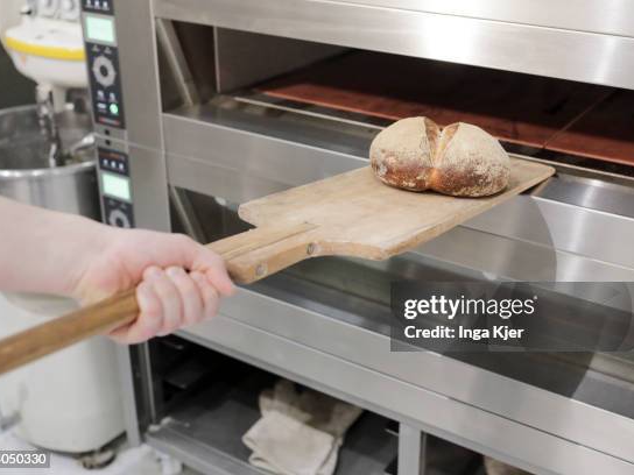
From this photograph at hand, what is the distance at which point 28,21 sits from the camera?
1.45 metres

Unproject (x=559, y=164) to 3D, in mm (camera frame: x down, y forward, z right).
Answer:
(-85, 890, 284)

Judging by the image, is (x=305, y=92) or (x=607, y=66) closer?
(x=607, y=66)

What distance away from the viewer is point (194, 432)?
141 cm

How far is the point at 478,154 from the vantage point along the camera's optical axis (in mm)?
792

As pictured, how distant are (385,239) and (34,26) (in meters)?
1.01

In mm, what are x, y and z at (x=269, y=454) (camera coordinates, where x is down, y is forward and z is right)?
(366, 1288, -80)

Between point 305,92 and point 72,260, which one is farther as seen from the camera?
point 305,92

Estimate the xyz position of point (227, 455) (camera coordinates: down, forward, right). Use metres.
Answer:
(0.38, 1.34, -0.16)

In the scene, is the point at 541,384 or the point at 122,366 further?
the point at 122,366

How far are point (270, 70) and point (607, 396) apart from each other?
70 centimetres

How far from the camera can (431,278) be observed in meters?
1.01

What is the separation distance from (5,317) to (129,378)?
0.25m

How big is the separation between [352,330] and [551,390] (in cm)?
27

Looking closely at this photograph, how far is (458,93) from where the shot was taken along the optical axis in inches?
44.3

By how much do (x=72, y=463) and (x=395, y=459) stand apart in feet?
2.09

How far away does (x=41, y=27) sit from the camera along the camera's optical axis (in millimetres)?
1431

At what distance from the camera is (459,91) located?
1135mm

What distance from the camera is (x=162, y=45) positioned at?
1.09 meters

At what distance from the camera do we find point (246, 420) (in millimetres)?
1419

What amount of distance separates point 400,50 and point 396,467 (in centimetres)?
69

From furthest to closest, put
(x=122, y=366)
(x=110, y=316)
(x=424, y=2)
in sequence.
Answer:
1. (x=122, y=366)
2. (x=424, y=2)
3. (x=110, y=316)

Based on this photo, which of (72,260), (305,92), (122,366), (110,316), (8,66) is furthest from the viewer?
(8,66)
